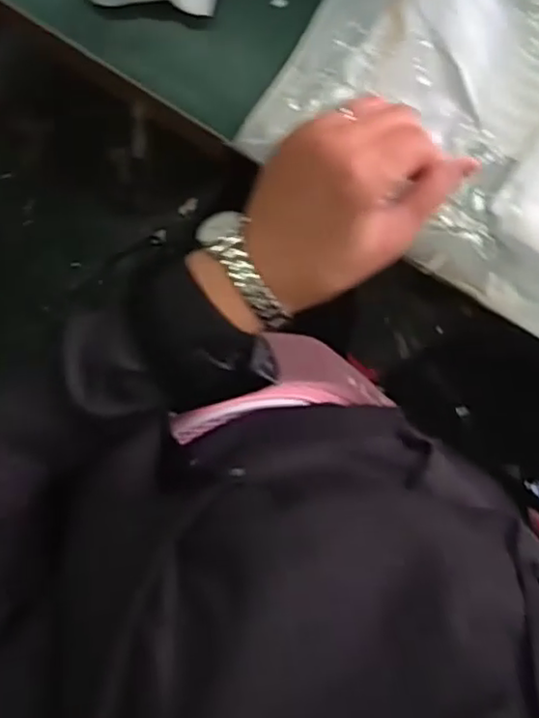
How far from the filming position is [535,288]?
431 mm

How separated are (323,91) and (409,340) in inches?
10.48

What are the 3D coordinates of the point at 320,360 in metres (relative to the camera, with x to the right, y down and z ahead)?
(0.038, -0.008, 0.533)

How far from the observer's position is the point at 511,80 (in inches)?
15.82

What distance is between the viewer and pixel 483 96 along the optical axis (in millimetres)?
403

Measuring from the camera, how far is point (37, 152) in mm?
1097

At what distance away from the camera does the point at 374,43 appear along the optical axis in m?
0.395

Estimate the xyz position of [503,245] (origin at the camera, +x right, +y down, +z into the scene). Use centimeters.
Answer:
(14.7, -7.7, 42.3)

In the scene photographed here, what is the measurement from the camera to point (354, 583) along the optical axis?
243 millimetres

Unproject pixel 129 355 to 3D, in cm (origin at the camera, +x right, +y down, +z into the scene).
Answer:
(-7.5, -0.8, 35.9)

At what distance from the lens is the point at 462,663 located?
0.233 m

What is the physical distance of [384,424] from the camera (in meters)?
0.463

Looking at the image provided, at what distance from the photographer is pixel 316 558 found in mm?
246
